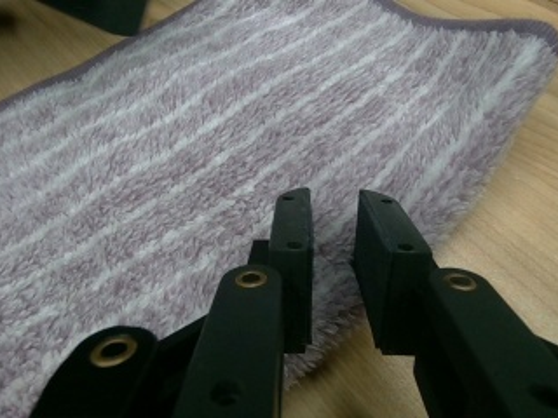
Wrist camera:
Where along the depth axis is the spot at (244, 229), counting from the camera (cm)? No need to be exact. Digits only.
11
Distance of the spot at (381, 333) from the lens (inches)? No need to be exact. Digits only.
3
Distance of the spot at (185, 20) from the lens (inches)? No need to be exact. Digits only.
7
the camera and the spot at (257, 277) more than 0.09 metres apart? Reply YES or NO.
NO
